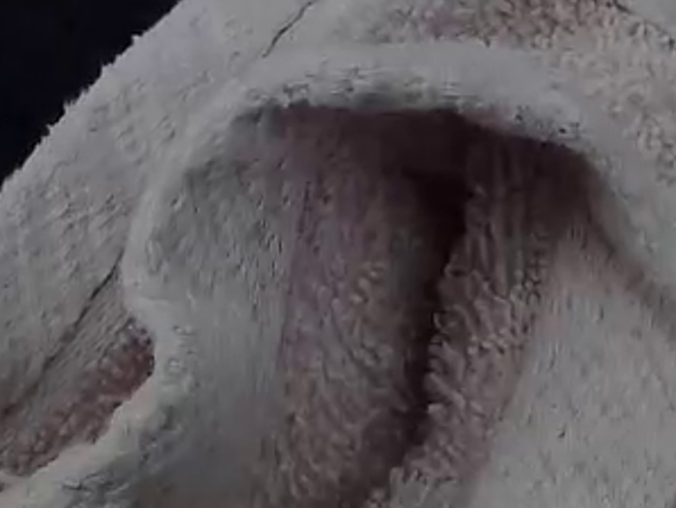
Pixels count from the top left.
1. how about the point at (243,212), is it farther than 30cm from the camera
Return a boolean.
False
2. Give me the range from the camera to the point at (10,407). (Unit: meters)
0.123
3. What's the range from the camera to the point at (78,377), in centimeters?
12.4
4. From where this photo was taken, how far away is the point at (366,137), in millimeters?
124
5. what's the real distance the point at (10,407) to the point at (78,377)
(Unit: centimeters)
0.8
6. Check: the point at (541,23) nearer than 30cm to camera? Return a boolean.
True
